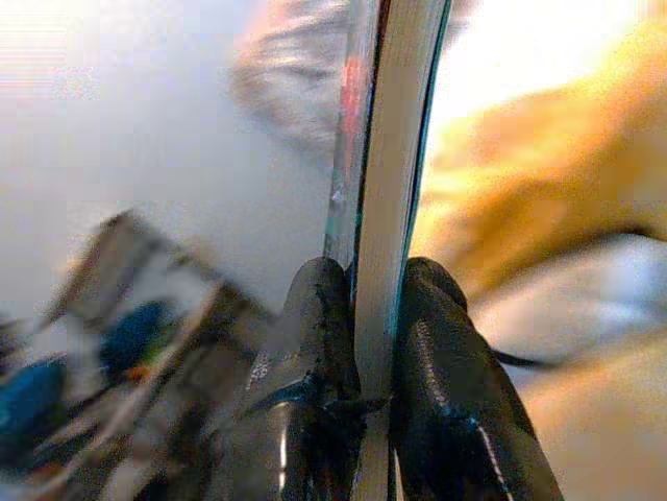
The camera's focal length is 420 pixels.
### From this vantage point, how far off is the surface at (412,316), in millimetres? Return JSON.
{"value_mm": 73}

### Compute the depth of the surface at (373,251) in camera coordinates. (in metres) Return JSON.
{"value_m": 0.072}

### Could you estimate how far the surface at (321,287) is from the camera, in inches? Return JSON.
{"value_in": 3.1}

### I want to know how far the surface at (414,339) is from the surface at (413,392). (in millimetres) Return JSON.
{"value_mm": 8}

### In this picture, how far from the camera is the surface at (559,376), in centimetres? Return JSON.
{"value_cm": 20.8}

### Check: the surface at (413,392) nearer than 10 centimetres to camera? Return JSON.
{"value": true}

